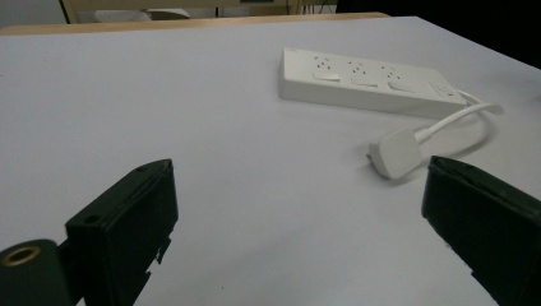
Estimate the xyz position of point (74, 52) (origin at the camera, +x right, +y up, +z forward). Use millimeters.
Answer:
(-228, 117, 321)

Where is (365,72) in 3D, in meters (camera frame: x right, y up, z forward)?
(0.116, 0.097, 0.332)

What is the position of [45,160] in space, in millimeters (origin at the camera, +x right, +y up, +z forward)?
(-165, -6, 201)

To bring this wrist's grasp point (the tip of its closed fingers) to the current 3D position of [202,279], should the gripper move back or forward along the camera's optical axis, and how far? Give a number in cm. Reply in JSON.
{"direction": "forward", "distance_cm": 4.3}

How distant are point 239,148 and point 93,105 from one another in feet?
0.47

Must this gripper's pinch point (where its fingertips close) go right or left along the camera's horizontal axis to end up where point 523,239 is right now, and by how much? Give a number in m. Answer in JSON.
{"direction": "right", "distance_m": 0.045}

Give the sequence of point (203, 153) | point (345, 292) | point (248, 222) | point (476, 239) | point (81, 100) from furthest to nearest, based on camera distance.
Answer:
point (81, 100) → point (203, 153) → point (248, 222) → point (345, 292) → point (476, 239)

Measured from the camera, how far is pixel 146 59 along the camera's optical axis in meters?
0.33

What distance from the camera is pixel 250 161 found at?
230 mm

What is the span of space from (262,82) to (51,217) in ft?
0.79

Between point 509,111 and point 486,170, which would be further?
point 509,111

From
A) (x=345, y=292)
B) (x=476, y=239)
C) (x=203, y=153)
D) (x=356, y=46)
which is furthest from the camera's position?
(x=356, y=46)

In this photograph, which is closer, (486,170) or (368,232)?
(368,232)

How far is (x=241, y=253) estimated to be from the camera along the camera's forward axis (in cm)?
17.0

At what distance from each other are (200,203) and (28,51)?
293 millimetres

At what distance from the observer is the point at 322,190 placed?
0.711 feet

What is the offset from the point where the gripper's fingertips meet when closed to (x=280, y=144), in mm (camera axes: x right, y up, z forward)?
(-1, 14, 138)

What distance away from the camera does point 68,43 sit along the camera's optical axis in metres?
0.34

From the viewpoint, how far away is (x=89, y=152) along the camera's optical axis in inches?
8.38

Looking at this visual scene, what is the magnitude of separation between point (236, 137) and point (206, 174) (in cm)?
5.2

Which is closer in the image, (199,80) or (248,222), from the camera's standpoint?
(248,222)

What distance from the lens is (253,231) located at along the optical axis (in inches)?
7.17

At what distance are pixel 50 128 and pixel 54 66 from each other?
110mm

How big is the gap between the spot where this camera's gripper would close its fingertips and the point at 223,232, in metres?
0.09

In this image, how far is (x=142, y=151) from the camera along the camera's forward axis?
0.726ft

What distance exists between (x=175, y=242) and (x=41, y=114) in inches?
7.02

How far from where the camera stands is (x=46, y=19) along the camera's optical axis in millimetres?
1106
